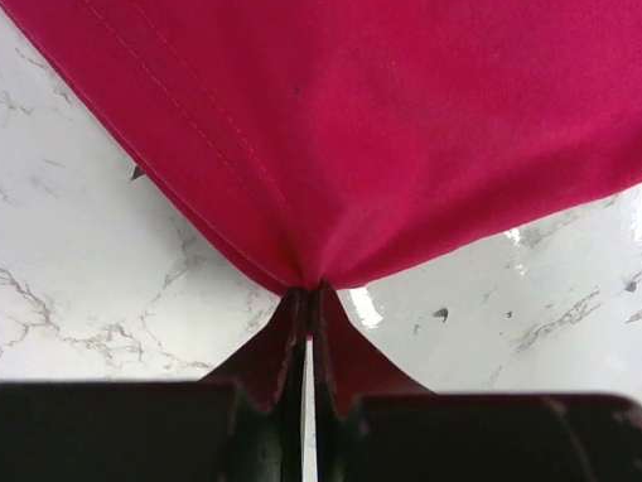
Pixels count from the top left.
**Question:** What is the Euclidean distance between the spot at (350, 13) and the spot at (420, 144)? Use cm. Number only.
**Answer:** 3.8

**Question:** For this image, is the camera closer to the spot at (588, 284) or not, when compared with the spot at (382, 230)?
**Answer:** No

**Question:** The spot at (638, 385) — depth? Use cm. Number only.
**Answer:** 24.2

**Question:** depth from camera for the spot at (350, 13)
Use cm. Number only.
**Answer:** 9.9

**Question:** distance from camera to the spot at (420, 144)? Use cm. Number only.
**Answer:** 12.3

